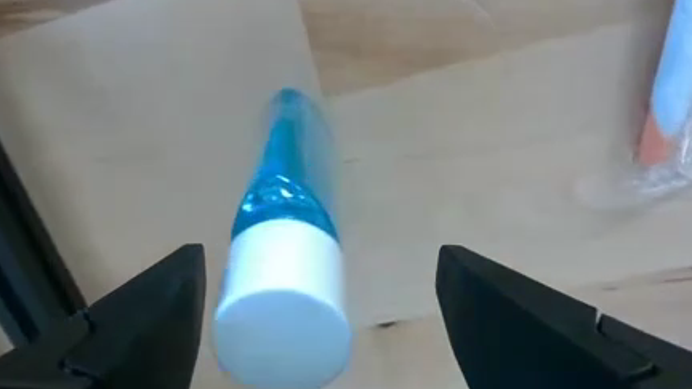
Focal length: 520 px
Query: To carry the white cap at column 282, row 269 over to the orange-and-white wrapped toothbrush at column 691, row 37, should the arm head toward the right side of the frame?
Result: yes
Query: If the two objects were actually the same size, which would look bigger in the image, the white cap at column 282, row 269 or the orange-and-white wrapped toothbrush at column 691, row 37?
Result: the white cap
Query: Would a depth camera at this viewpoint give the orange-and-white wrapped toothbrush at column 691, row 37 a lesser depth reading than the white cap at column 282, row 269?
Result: no
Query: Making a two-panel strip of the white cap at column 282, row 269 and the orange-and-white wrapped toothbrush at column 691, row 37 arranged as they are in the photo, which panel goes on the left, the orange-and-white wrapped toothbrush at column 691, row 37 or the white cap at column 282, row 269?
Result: the white cap
